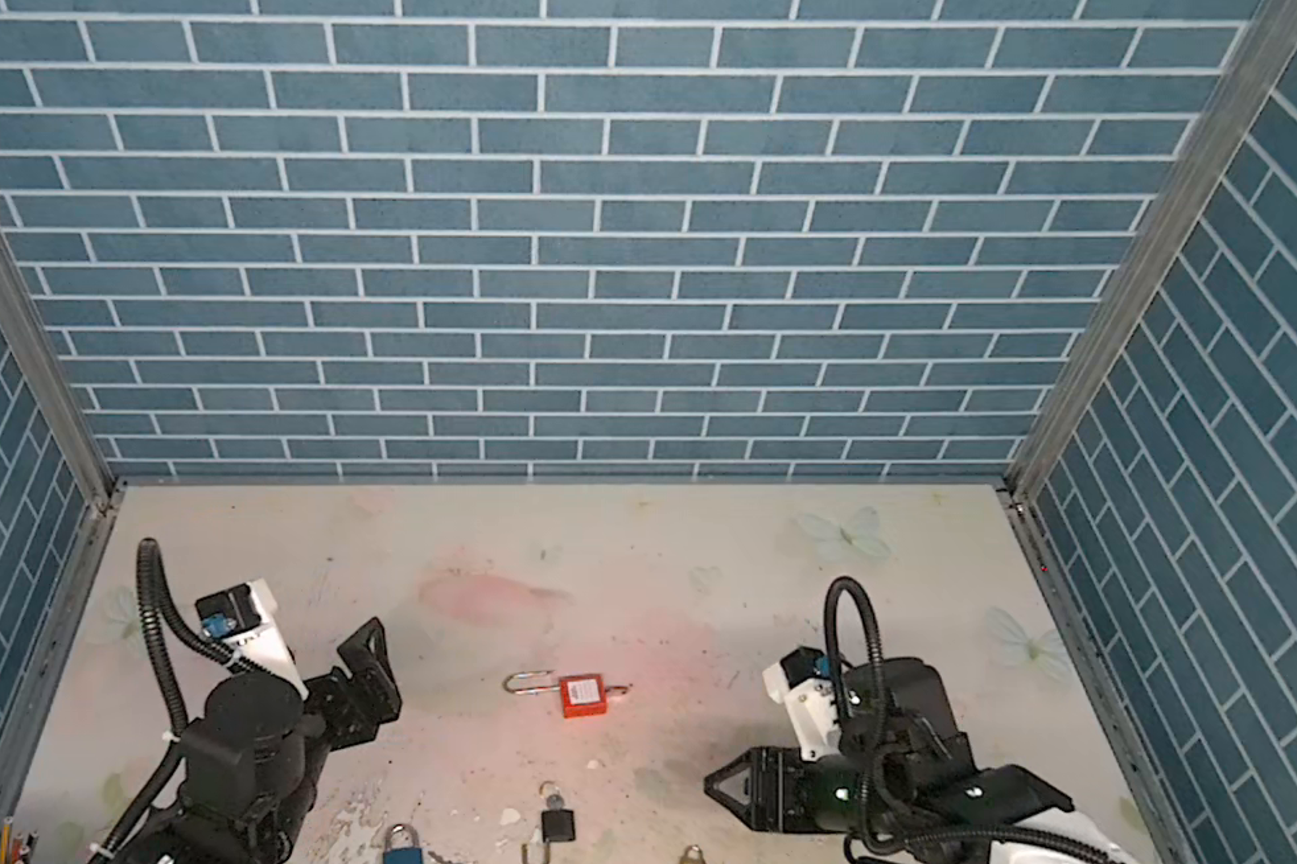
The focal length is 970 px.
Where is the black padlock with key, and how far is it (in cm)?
(558, 822), 94.3 cm
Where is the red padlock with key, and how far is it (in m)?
(581, 698), 1.014 m
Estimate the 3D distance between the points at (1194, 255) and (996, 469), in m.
0.36
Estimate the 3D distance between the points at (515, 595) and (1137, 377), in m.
0.73
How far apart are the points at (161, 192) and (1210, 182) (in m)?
1.03
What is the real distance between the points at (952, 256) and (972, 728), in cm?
49.9
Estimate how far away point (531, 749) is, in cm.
100.3
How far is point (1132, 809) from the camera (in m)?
0.96
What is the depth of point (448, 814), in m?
0.95
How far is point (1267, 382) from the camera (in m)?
0.87
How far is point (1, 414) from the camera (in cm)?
106.3
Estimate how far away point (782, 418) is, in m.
1.20
